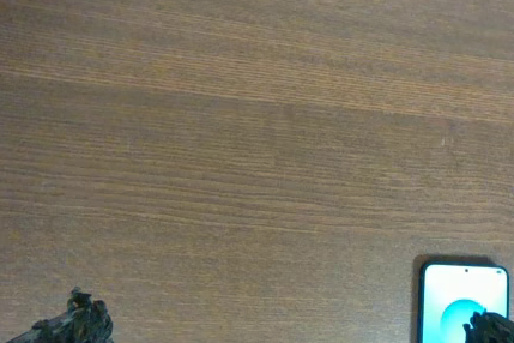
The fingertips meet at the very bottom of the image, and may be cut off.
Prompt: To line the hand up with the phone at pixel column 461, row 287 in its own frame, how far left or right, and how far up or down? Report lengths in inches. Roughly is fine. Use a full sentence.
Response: The gripper should go 5 inches to the right and 6 inches down.

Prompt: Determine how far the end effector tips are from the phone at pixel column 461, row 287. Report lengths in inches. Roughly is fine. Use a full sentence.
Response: The phone at pixel column 461, row 287 lies roughly 11 inches from the fingertips.

